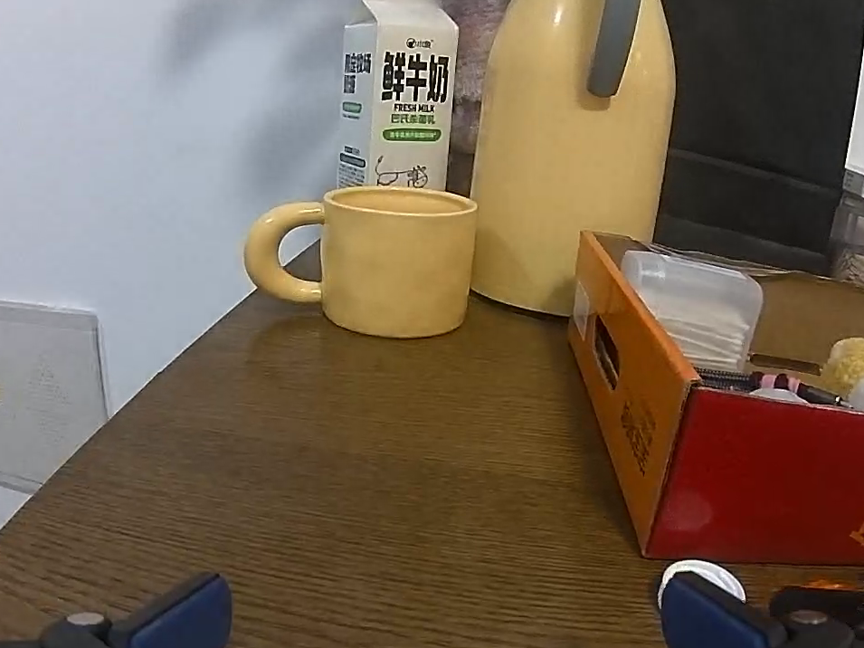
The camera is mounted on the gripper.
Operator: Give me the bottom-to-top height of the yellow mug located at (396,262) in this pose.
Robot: 7.7 centimetres
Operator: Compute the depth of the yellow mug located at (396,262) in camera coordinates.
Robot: 37.8 centimetres
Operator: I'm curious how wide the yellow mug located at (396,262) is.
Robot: 13.9 centimetres
